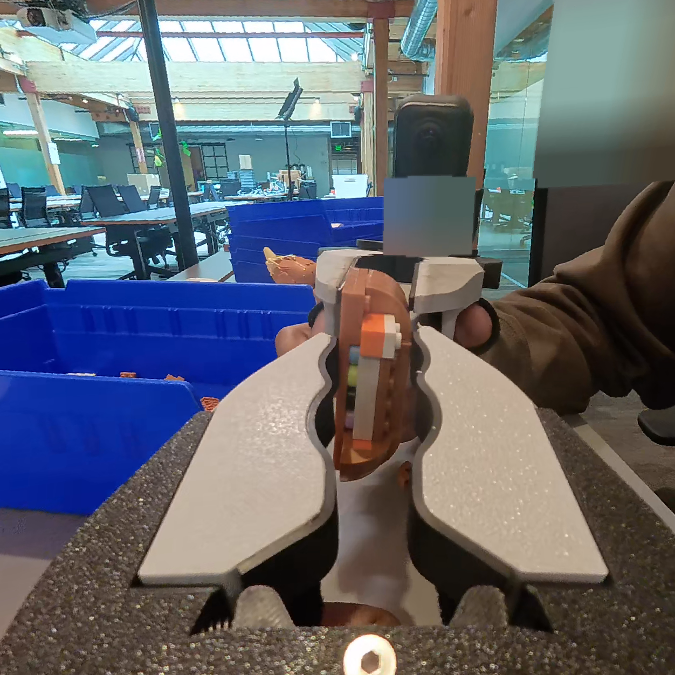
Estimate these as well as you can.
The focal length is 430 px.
If you measured straight from the spot at pixel (x=212, y=215) to the spot at pixel (x=434, y=390) with a ruler, what would you get?
A: 1053 centimeters
B: 748 centimeters
C: 531 centimeters
D: 377 centimeters
=> C
camera to the spot at pixel (x=434, y=390) distance pls
A: 2 centimeters
B: 3 centimeters
C: 6 centimeters
D: 10 centimeters
=> D
Which is at a greater distance from the camera, the spot at pixel (x=136, y=349) or the spot at pixel (x=370, y=420)?
A: the spot at pixel (x=370, y=420)
B: the spot at pixel (x=136, y=349)
=> B
depth from camera for the spot at pixel (x=192, y=0)
A: 326 centimeters
B: 548 centimeters
C: 1549 centimeters
D: 921 centimeters
=> B
Any idea how far the spot at pixel (x=10, y=412) is from the spot at pixel (x=136, y=349)?
A: 10 centimeters
B: 22 centimeters
C: 15 centimeters
D: 32 centimeters
=> B
